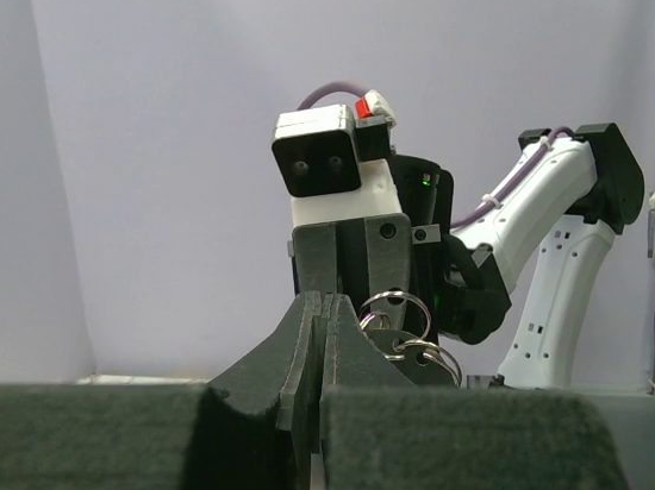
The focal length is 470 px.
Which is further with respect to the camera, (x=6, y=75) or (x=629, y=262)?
(x=6, y=75)

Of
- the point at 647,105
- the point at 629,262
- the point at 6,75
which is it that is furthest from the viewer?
the point at 6,75

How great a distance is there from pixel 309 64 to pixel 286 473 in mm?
772

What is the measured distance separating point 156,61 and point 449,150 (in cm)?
52.3

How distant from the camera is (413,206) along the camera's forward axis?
0.299 meters

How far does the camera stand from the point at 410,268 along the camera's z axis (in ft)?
0.726

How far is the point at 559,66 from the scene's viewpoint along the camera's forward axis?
682mm

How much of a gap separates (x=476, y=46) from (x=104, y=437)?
779 mm

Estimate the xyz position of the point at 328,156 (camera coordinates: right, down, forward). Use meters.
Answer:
(0.000, -0.045, 0.238)

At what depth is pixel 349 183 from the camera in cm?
24.6

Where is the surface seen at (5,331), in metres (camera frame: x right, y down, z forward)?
(-0.528, 0.142, 0.777)

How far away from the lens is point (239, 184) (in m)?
0.828

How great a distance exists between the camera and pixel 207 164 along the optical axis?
833mm

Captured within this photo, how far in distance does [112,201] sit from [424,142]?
58.3 centimetres

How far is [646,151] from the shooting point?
67.7 centimetres

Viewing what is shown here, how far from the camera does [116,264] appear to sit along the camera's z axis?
915 millimetres

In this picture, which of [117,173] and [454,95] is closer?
[454,95]

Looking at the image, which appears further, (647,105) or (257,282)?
(257,282)

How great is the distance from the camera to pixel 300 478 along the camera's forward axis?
0.227ft

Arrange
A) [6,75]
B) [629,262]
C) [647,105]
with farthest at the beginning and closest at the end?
[6,75] → [629,262] → [647,105]

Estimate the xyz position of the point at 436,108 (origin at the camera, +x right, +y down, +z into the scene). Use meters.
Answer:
(0.172, -0.215, 0.731)

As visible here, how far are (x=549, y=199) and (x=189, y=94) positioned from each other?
2.075 ft

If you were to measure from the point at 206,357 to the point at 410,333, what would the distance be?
765 millimetres
